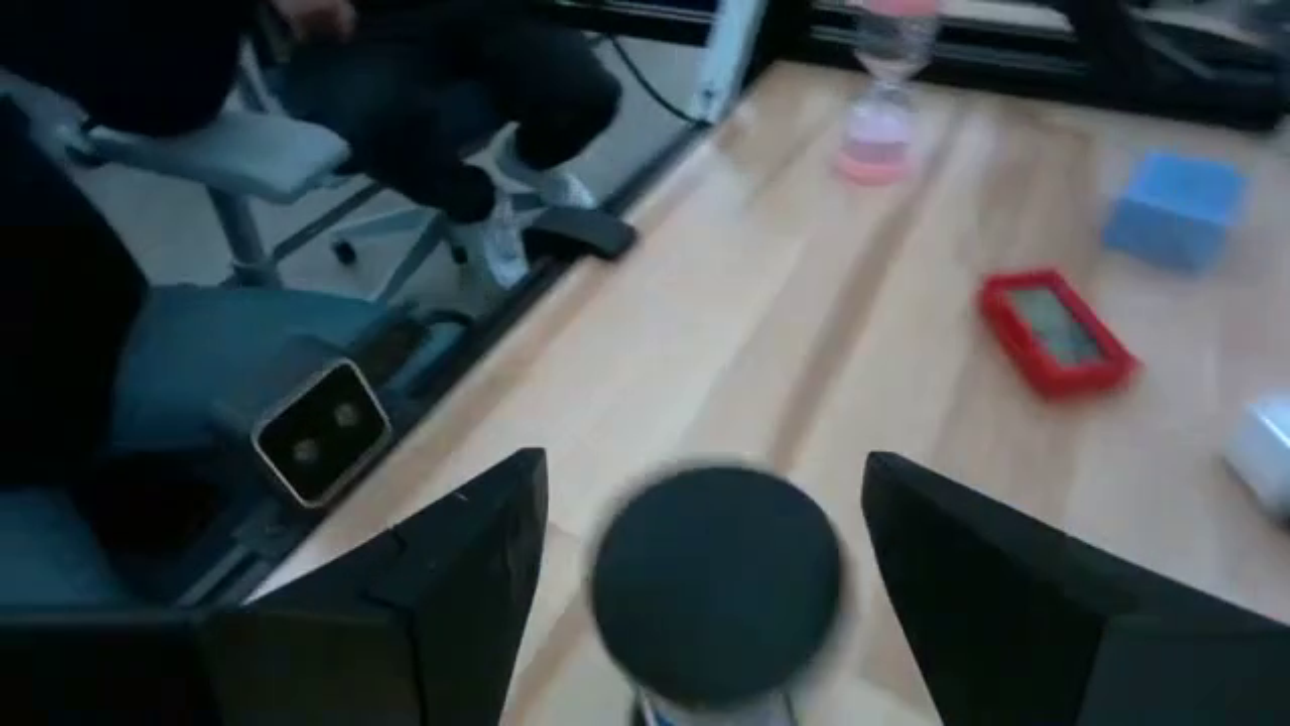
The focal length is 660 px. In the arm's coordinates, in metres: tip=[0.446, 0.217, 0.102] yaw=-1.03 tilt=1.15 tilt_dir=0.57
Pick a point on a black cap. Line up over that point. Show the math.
Black cap: pixel (718, 557)
Going straight down, the gripper lands at: (708, 526)
Error right in the picture ≈ 0.001 m
Error up in the picture ≈ -0.006 m
Picture right, in the arm's axes = (cos(yaw), sin(yaw)) = (cos(-1.03), sin(-1.03)) = (0.515, -0.857)
Picture up, in the arm's axes = (-sin(yaw), cos(yaw)) = (0.857, 0.515)
Move = error right × picture right + error up × picture up = 0.001 × (0.515, -0.857) + (-0.006) × (0.857, 0.515) = (-0.005, -0.004) m
Goal = tip + move = (0.446, 0.217) + (-0.005, -0.004) = (0.441, 0.213) m
Distance to move = √((-0.005)² + (-0.004)²) = 0.006 m
Lined up to begin with (within 0.02 m)? 0.006 < 0.02, so yes
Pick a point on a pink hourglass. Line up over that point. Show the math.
Pink hourglass: pixel (871, 144)
Going straight down, the gripper lands at: (708, 526)
Error right in the picture ≈ 0.109 m
Error up in the picture ≈ 0.280 m
Picture right, in the arm's axes = (cos(yaw), sin(yaw)) = (cos(-1.03), sin(-1.03)) = (0.515, -0.857)
Picture up, in the arm's axes = (-sin(yaw), cos(yaw)) = (0.857, 0.515)
Move = error right × picture right + error up × picture up = 0.109 × (0.515, -0.857) + 0.280 × (0.857, 0.515) = (0.296, 0.051) m
Goal = tip + move = (0.446, 0.217) + (0.296, 0.051) = (0.742, 0.268) m
Distance to move = √(0.296² + 0.051²) = 0.300 m
Lined up to begin with (within 0.02 m)? 0.300 ≥ 0.02, so no
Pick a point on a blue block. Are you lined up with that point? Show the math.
Blue block: pixel (1176, 210)
Going straight down, the gripper lands at: (708, 526)
Error right in the picture ≈ 0.222 m
Error up in the picture ≈ 0.192 m
Picture right, in the arm's axes = (cos(yaw), sin(yaw)) = (cos(-1.03), sin(-1.03)) = (0.515, -0.857)
Picture up, in the arm's axes = (-sin(yaw), cos(yaw)) = (0.857, 0.515)
Move = error right × picture right + error up × picture up = 0.222 × (0.515, -0.857) + 0.192 × (0.857, 0.515) = (0.279, -0.091) m
Goal = tip + move = (0.446, 0.217) + (0.279, -0.091) = (0.725, 0.126) m
Distance to move = √(0.279² + (-0.091)²) = 0.293 m
Lined up (within 0.02 m)? 0.293 ≥ 0.02, so no
